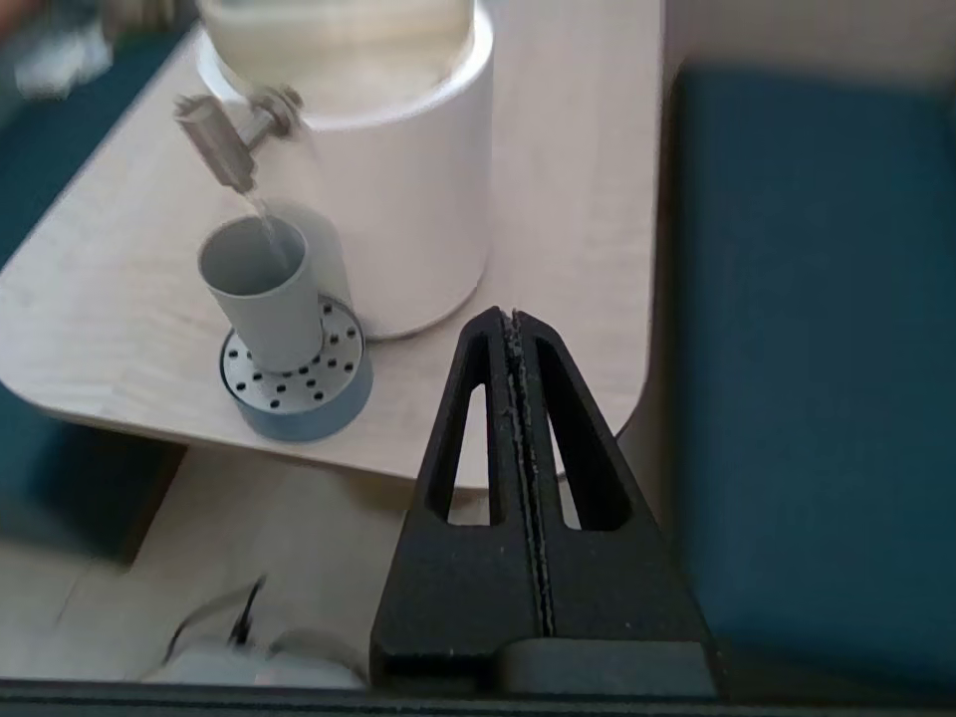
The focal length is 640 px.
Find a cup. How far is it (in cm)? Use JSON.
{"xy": [257, 257], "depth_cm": 47.5}
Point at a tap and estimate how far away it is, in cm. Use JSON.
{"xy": [226, 142], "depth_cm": 37.8}
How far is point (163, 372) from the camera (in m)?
0.591
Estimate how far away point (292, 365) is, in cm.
50.8
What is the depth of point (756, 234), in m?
1.035
